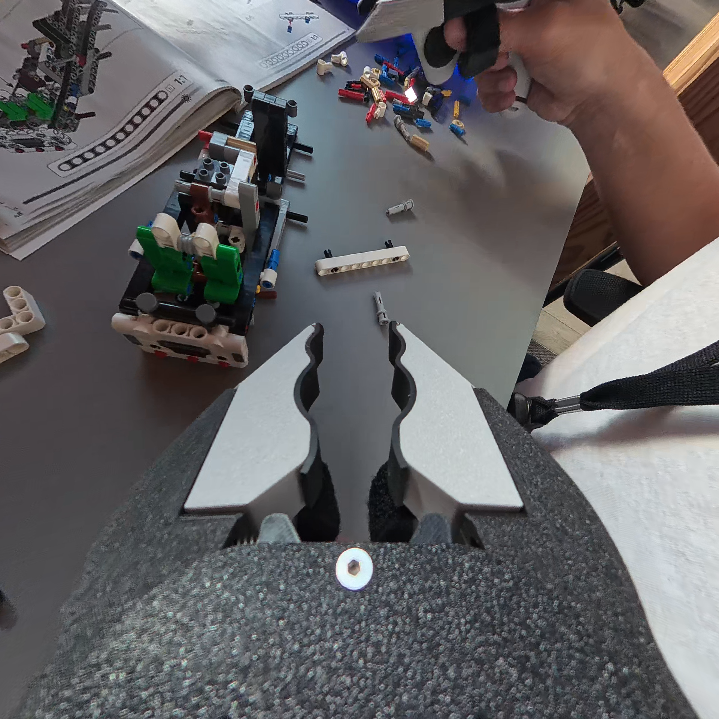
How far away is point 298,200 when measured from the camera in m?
0.23

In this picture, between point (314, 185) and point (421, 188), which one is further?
point (421, 188)

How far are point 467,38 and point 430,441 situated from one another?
286 millimetres

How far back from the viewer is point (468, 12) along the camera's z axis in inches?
7.81

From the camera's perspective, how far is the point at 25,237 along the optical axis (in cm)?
16.8

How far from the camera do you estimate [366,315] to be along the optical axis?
204 millimetres

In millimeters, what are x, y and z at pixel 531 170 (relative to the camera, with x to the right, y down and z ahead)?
(177, -194, 311)

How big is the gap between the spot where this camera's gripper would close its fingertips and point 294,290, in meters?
0.07

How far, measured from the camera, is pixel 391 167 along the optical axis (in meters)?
0.26

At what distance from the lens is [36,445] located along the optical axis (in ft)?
0.45

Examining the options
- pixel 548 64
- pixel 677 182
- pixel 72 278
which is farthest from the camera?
pixel 677 182

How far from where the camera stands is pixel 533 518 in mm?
61

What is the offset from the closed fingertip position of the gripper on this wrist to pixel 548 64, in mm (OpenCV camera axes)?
(141, -206, 73)

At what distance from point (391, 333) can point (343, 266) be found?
0.09 meters

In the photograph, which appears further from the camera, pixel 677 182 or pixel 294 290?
pixel 677 182

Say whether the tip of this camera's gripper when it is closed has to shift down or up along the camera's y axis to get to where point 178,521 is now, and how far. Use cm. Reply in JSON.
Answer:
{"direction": "down", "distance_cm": 4.7}

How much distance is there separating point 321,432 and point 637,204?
355 millimetres

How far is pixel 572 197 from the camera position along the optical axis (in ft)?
1.02

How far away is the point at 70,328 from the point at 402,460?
0.19 meters

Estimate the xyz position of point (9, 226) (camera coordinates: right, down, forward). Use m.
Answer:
(-0.192, -0.073, 0.165)

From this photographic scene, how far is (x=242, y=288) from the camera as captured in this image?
155 mm

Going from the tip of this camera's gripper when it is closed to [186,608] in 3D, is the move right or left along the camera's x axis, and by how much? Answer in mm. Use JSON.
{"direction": "left", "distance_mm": 26}

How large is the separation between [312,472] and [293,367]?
4.3 cm

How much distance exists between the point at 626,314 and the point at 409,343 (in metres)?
0.25

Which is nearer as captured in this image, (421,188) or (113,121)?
(113,121)

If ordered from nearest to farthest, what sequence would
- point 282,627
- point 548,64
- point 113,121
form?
point 282,627, point 113,121, point 548,64

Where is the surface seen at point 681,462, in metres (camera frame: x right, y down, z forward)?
(0.184, 0.059, 0.173)
